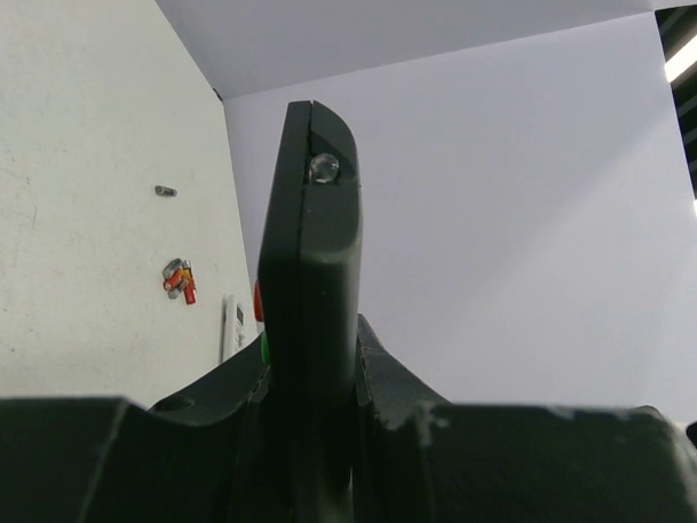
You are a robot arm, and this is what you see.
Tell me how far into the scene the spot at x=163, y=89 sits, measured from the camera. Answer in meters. 0.607m
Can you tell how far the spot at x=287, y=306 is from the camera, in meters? 0.067m
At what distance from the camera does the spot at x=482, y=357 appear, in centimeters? 85.0cm
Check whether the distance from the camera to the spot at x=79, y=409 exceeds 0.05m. No
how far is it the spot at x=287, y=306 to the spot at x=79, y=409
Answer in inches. 1.4in
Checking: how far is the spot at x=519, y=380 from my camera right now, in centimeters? 84.0cm
